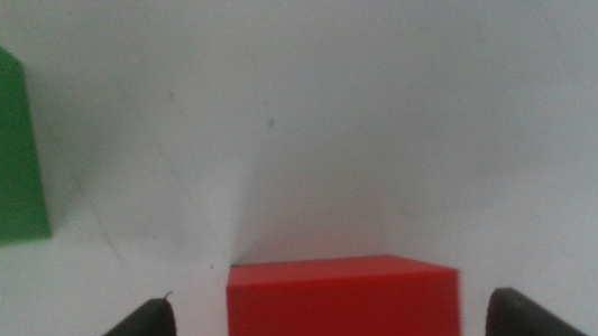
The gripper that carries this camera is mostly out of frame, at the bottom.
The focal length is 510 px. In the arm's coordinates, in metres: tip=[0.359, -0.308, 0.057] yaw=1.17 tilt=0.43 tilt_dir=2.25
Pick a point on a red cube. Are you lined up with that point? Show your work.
Red cube: at (342, 330)
Going straight down, the gripper lands at: (330, 333)
Error right in the image ~ 0.001 m
Error up in the image ~ 0.004 m
Image right, in the arm's axes = (cos(yaw), sin(yaw)) = (cos(1.17), sin(1.17)) = (0.390, 0.921)
Image up, in the arm's axes = (-sin(yaw), cos(yaw)) = (-0.921, 0.390)
Move = error right * image right + error up * image up = 0.001 * (0.390, 0.921) + 0.004 * (-0.921, 0.390) = (-0.003, 0.002) m
New position = tip + move = (0.359, -0.308) + (-0.003, 0.002) = (0.356, -0.306) m
Length of the move = sqrt((-0.003)**2 + 0.002**2) = 0.004 m
Lined up (within 0.02 m)? 0.004 < 0.02, so yes
